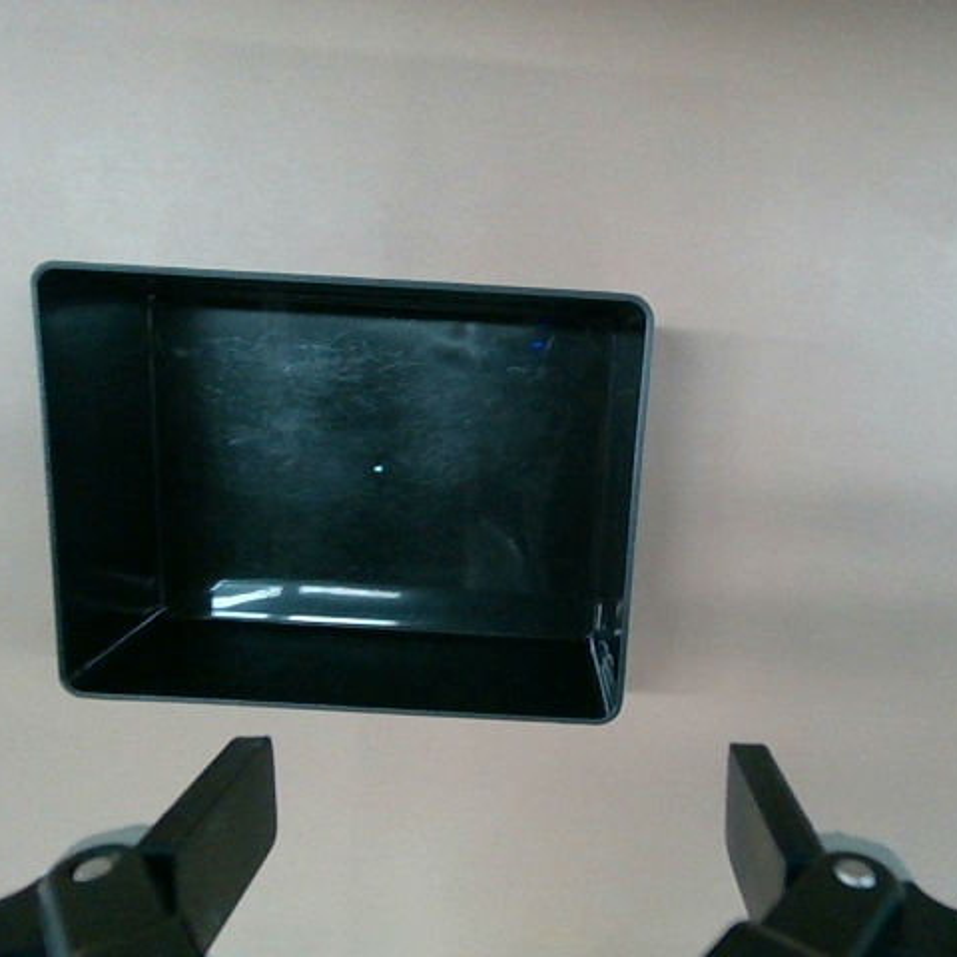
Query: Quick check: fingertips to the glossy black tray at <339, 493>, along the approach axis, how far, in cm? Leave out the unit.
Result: 35.6
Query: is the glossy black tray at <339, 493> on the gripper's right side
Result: no
